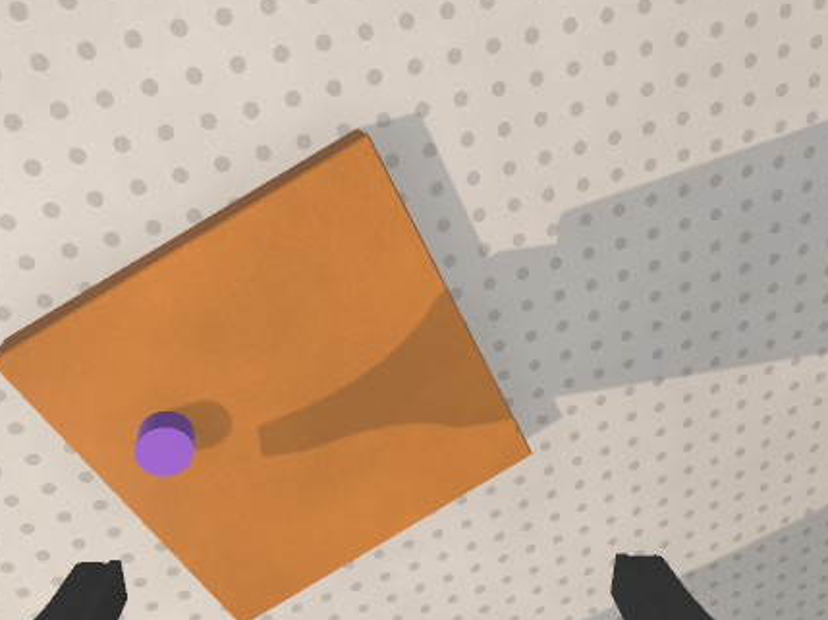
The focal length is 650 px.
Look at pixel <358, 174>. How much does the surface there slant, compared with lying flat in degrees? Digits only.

0

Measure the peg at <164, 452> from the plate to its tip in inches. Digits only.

0.3

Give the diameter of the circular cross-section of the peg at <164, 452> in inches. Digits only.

0.5

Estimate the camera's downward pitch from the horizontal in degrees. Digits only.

62

